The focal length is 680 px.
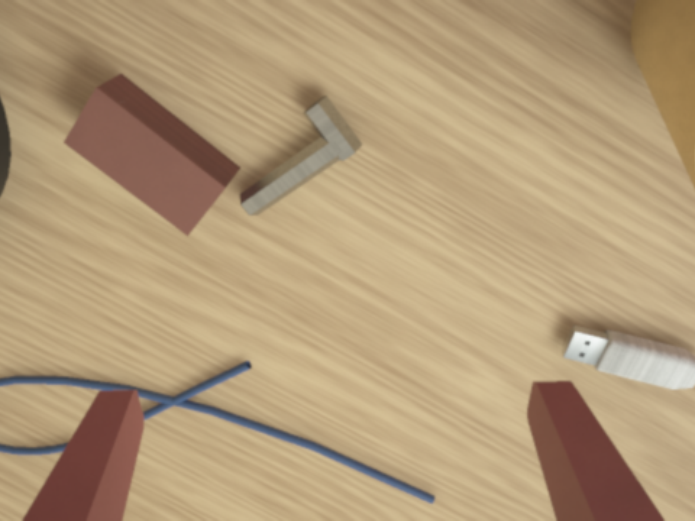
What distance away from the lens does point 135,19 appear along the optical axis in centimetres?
21.8

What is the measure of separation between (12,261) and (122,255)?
4.9 cm

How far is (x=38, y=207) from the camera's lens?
0.26 meters

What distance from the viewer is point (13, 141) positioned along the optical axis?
244 millimetres

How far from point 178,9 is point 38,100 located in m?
0.06

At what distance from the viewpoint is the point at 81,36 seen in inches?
8.76

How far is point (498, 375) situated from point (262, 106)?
0.14m

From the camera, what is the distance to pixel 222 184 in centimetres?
22.1

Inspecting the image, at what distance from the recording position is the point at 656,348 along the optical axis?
0.24 meters

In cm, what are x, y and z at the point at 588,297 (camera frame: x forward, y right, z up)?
(24.4, 8.5, -1.3)

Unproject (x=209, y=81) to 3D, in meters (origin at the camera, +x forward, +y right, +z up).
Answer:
(0.224, -0.046, 0.059)

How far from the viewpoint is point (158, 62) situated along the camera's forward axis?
0.22 meters

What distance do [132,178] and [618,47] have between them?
0.16 m

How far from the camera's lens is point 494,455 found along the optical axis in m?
0.28
